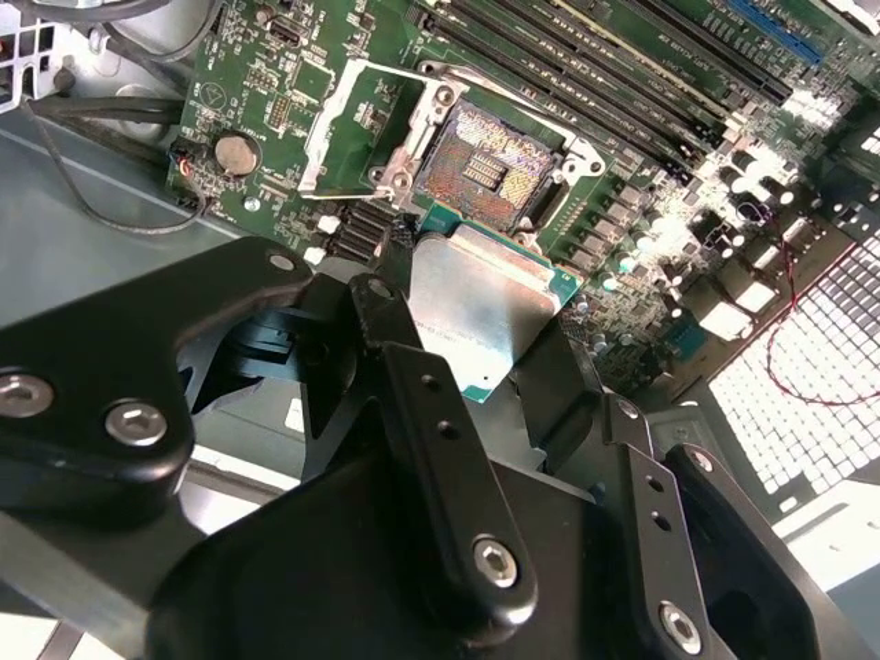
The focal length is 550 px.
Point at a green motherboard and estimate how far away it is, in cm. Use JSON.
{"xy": [697, 110], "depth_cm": 25.0}
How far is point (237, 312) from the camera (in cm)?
9.0
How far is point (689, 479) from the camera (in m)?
0.11
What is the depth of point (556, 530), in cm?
8.3
